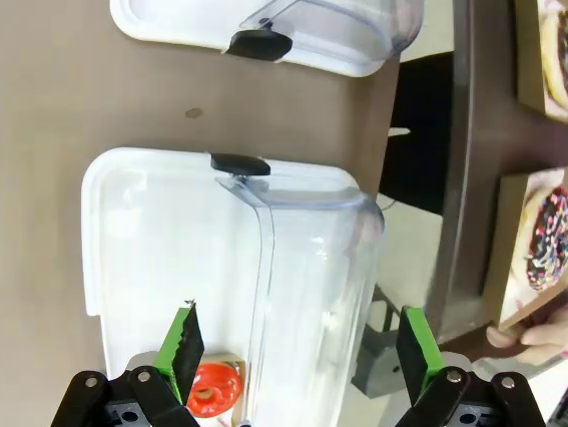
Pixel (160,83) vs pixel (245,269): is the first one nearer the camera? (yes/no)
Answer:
Yes
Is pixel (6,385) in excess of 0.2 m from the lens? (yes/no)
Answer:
Yes
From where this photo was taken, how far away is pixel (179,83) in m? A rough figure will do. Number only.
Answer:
0.35
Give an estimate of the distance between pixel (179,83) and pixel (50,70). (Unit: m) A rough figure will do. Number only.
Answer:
0.14
